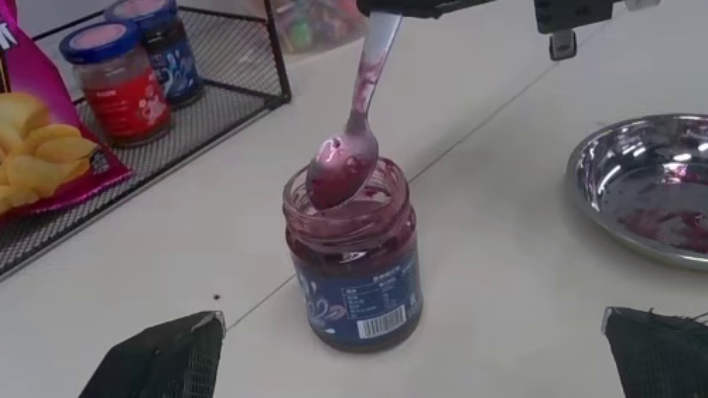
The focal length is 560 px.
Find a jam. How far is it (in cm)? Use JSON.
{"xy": [352, 249], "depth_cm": 22.4}
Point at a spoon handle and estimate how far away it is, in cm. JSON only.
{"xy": [385, 23], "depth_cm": 22.3}
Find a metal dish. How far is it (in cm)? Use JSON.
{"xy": [704, 192], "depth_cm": 31.3}
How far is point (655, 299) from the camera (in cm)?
27.0
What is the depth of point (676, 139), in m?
0.335
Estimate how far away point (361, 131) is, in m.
0.224
